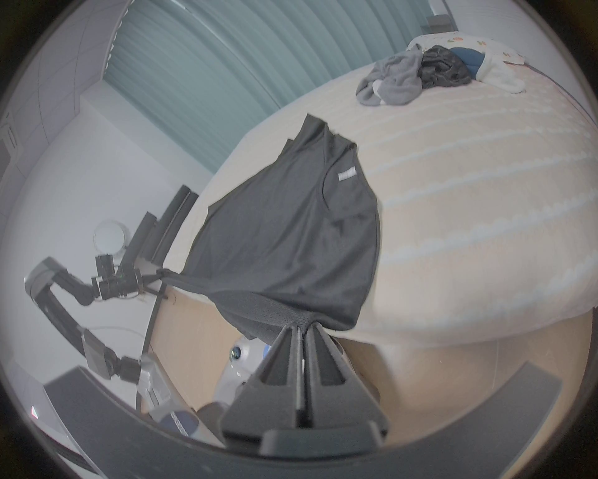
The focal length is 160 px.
- How far does the spot at pixel column 372, row 192 lie from the point of view of this shot? Report lengths in centimeters. A rough figure will do.
- 21 centimetres.
- How far does the spot at pixel column 326, row 241 lie from the point of view of this shot? Report lengths in centimeters. A rough figure will do.
- 22 centimetres.
- How far does the spot at pixel column 399, row 124 lie from the point of view of this shot? Report lengths in centimeters. A rough figure will do.
- 25 centimetres.
- How far does the spot at pixel column 425, row 127 lie from the point of view of this shot? Report lengths in centimeters. A rough figure will do.
- 21 centimetres.
- How far does the spot at pixel column 215, row 197 lie from the point of view of this shot? Report lengths in centimeters. A rough figure will do.
- 70 centimetres.
- How far does the spot at pixel column 328, row 276 lie from the point of view of this shot? Report lengths in centimeters. A rough figure will do.
- 18 centimetres.
- Checking: how far is the spot at pixel column 328, row 276 from the spot at pixel column 372, row 192? Report lengths in centimeters. A rough figure will do.
- 14 centimetres.
- How far is the spot at pixel column 313, row 205 from me, looking through this camera? Report lengths in centimeters. A rough figure will do.
- 26 centimetres.
